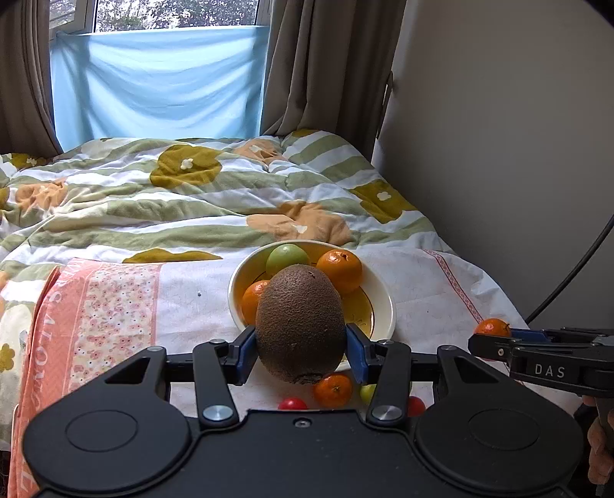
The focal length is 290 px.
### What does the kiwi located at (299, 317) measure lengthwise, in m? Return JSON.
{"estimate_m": 0.060}

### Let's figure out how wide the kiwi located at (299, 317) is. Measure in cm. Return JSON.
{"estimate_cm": 4.2}

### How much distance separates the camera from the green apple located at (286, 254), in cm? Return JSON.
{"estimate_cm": 35.0}

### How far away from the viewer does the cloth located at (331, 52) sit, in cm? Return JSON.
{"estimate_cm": 99.8}

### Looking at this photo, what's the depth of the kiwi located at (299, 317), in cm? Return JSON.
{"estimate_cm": 12.7}

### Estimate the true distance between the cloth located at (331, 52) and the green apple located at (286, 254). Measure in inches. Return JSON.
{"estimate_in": 44.9}

